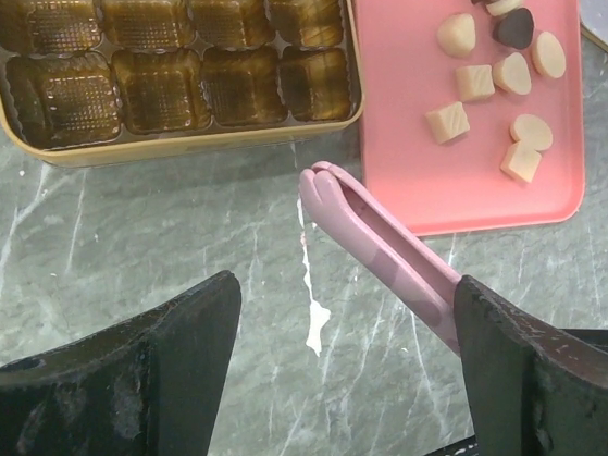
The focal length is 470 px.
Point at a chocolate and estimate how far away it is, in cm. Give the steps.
Position in the image: (513, 29)
Edge pixels: (509, 46), (521, 8)
Apparent size = sqrt((521 - 509)^2 + (46 - 8)^2) = 40 px
Physical size ≈ 3.1 cm
Depth = focal length * physical size / apparent size = 470 * 3.1 / 40 = 36.4 cm
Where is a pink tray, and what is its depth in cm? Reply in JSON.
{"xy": [441, 185], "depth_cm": 36.9}
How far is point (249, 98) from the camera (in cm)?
29.5
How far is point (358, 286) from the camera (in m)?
0.343
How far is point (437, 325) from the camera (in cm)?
15.6
